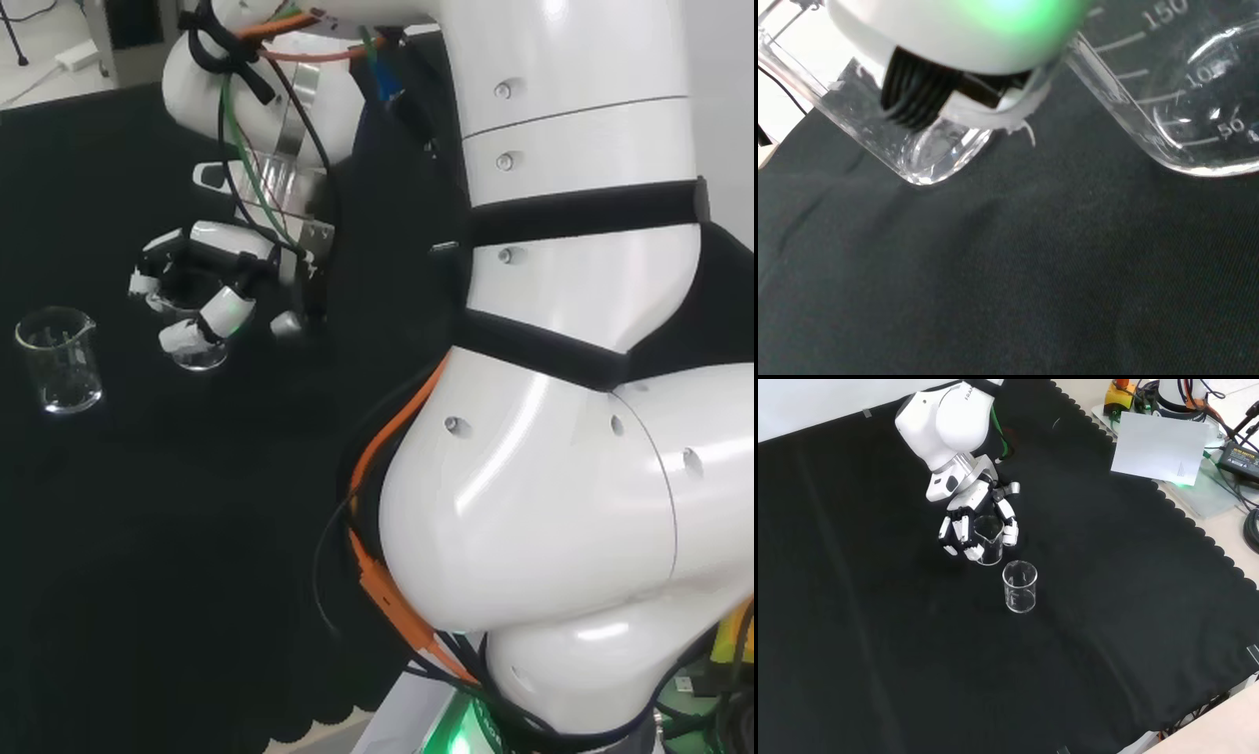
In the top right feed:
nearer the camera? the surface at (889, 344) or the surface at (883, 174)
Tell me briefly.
The surface at (889, 344) is the nearer one.
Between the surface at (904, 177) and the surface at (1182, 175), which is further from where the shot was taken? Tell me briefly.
My answer is the surface at (904, 177).
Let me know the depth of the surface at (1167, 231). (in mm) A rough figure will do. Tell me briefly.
128 millimeters from the camera.
